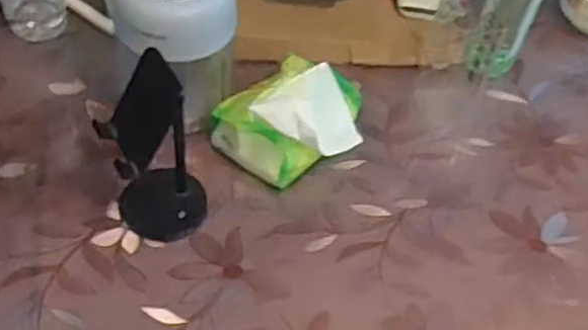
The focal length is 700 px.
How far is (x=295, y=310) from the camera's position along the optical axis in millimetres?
609

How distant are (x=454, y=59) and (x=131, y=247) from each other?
1.367 ft

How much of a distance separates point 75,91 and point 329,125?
27.3cm

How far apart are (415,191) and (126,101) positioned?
0.302 metres

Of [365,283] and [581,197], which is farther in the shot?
[581,197]

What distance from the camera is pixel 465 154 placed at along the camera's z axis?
738 mm

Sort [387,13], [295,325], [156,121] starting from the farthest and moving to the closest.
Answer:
[387,13] > [295,325] > [156,121]

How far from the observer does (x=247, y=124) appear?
658mm

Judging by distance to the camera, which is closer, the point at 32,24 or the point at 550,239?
the point at 550,239

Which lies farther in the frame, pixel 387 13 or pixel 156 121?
pixel 387 13

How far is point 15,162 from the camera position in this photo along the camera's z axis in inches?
26.62

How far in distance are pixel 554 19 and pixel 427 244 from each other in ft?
1.347

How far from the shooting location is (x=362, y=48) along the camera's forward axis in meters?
0.806

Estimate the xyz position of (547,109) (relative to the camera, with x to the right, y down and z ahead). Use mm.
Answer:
(288, -63, 788)

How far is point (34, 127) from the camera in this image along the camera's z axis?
0.709 meters

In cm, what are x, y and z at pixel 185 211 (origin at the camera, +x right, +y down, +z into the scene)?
(-10.2, 4.3, 65.6)

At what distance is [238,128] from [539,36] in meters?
0.442

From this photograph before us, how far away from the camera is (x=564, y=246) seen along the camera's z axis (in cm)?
67.2

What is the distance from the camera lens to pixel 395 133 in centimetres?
75.0

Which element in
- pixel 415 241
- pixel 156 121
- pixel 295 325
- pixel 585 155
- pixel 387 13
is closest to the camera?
pixel 156 121

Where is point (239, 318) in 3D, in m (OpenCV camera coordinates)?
(-0.046, 0.131, 0.599)

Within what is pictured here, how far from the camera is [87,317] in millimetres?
585

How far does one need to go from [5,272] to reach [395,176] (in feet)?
1.238
